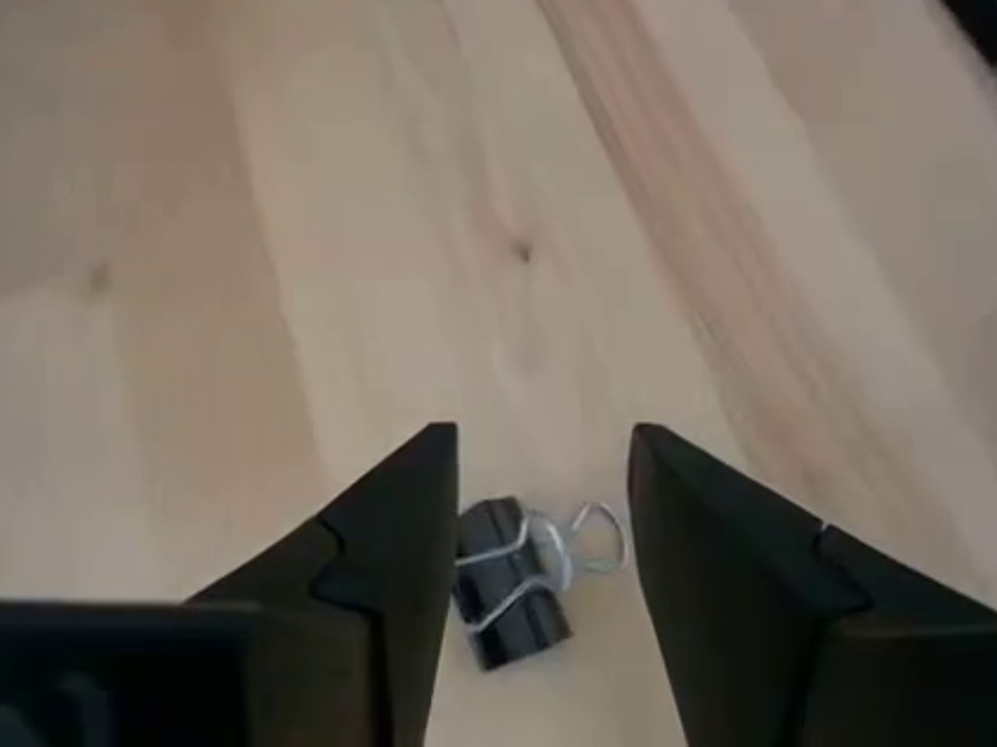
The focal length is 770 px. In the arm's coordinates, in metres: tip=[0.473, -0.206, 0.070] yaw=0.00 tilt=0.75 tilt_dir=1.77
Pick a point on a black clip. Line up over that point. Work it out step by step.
Black clip: pixel (507, 590)
Going straight down, the gripper lands at: (573, 527)
Error right in the image ≈ -0.014 m
Error up in the image ≈ -0.014 m
Image right, in the arm's axes = (cos(yaw), sin(yaw)) = (cos(0.00), sin(0.00)) = (1.000, 0.000)
Image up, in the arm's axes = (-sin(yaw), cos(yaw)) = (0.000, 1.000)
Move = error right · image right + error up · image up = -0.014 · (1.000, 0.000) + (-0.014) · (0.000, 1.000) = (-0.014, -0.014) m
New position = tip + move = (0.473, -0.206) + (-0.014, -0.014) = (0.459, -0.220) m
Length of the move = √((-0.014)² + (-0.014)²) = 0.01980 m
Lined up before the move (within 0.02 m)? 0.01980 < 0.02, so yes
